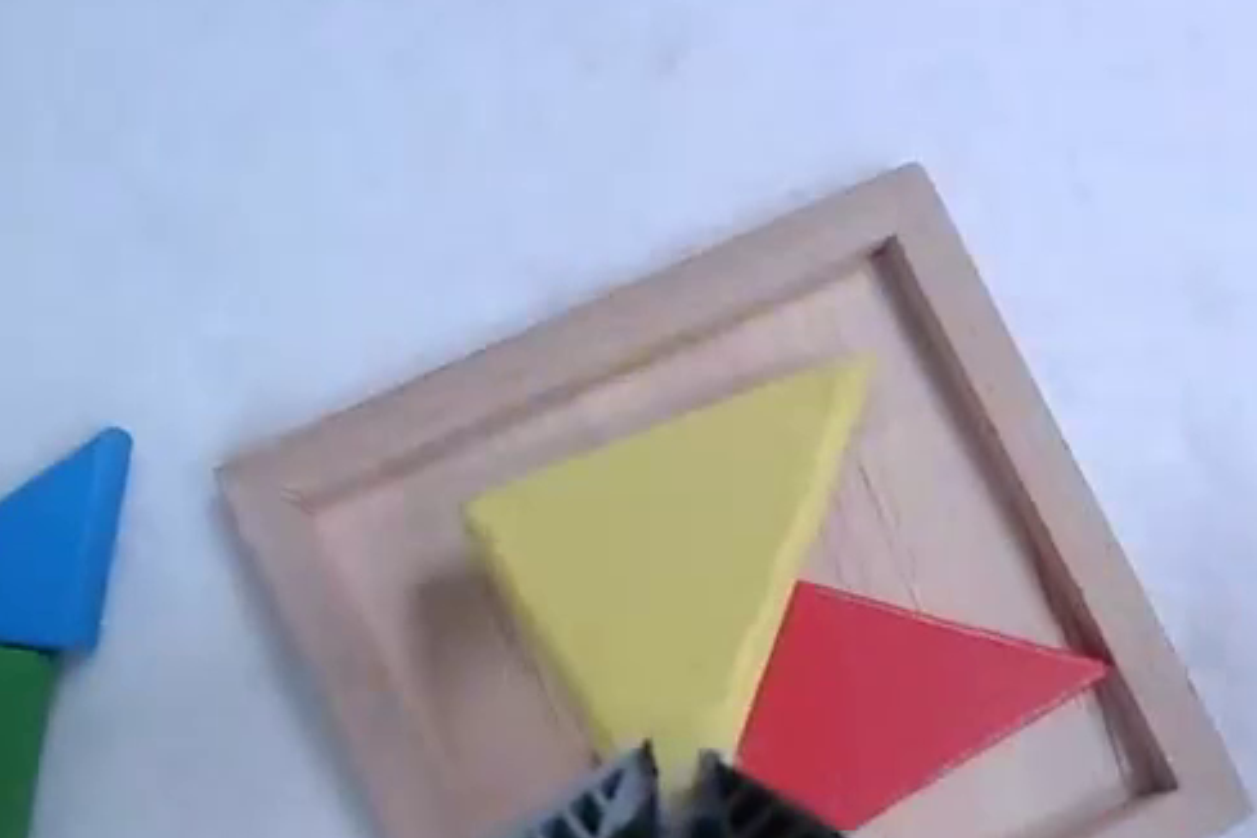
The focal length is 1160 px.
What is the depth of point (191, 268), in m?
0.19
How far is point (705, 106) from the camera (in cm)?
19.7
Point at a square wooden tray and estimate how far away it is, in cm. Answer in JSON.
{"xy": [965, 517], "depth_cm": 19.4}
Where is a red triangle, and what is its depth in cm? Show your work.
Location: (877, 697)
Edge pixels: (898, 800), (946, 622)
Apparent size = √((946 − 898)² + (800 − 622)²) = 184 px
Real size ≈ 2.9 cm
Depth = focal length × real size ÷ apparent size = 1160 × 2.9 ÷ 184 = 18.3 cm
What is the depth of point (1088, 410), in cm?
19.9
